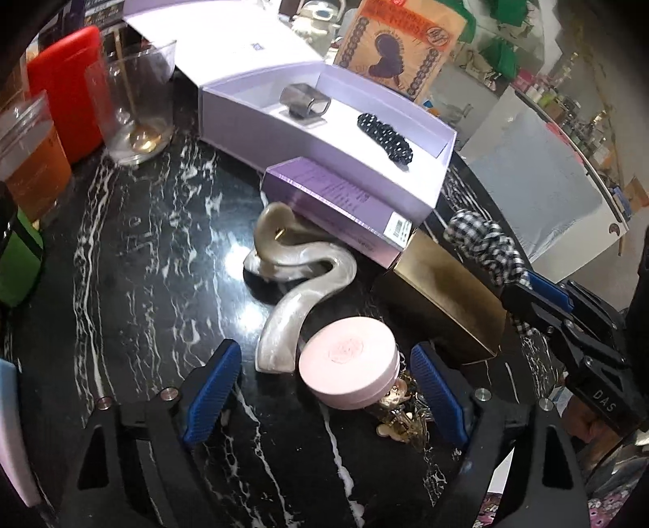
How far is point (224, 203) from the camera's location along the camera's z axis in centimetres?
17.6

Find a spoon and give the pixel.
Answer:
[134, 98]

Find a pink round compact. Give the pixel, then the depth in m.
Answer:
[347, 372], 0.106 m

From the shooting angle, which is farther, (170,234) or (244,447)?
(170,234)

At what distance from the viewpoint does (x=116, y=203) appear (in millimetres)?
147

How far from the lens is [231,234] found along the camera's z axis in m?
0.17

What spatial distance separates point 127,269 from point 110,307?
0.095 ft

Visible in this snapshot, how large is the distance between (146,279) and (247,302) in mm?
71

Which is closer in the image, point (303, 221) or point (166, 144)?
point (303, 221)

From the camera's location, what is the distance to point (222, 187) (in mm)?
182

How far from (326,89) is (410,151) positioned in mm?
178

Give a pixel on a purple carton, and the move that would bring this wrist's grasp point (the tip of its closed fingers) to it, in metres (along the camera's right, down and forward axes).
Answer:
[337,207], offset (0.007, -0.070, -0.003)

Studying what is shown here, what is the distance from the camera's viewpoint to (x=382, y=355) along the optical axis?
0.10 m

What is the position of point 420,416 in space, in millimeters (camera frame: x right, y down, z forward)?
(56, 82, 119)

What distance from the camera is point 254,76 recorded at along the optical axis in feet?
0.65

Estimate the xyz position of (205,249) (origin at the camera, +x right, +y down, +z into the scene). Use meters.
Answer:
(-0.080, -0.017, 0.154)

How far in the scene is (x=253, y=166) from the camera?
0.657ft

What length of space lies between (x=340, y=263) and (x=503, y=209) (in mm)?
822

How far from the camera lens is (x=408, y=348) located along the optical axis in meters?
0.16

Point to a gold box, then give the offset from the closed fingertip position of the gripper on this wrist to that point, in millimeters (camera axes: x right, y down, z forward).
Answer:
[442, 301], offset (75, -18, 12)

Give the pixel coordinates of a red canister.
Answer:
[69, 81]
